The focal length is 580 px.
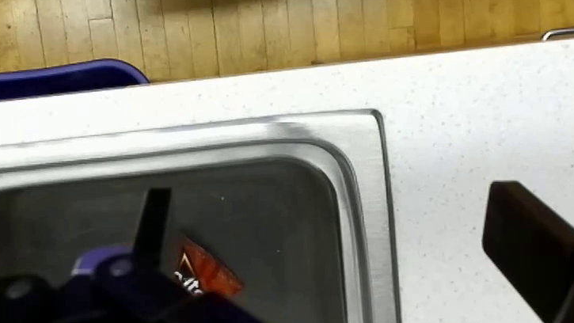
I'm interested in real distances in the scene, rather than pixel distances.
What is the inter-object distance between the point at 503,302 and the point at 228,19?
95.1 centimetres

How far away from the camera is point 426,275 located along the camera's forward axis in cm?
57.7

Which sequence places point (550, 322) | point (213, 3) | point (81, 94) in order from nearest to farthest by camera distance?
1. point (550, 322)
2. point (81, 94)
3. point (213, 3)

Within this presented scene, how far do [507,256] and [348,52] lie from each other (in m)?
1.27

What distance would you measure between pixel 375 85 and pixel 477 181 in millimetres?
132

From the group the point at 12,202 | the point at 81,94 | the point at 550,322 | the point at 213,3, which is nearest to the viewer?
the point at 550,322

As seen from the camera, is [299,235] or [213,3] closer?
[299,235]

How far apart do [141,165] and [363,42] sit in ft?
3.17

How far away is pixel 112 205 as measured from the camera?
643 mm

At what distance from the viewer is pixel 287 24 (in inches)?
53.62

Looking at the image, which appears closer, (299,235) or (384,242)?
(384,242)

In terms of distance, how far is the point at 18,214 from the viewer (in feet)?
2.03

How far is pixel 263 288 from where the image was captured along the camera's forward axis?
68.8 cm

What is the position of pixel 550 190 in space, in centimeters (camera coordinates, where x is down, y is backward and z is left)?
(2.6, -57.4, -24.3)

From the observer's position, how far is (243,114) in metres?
0.53

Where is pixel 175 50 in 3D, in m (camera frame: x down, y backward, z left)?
(-0.263, -1.345, 0.264)

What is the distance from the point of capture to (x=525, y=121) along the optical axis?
55.8cm

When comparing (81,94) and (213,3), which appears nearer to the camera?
(81,94)

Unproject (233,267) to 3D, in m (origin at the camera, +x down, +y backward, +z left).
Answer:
(0.125, -0.680, 0.064)

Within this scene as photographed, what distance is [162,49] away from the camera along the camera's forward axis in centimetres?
134.2

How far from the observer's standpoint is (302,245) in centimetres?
66.6

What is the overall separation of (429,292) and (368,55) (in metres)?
0.90

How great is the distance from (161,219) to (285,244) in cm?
54.8
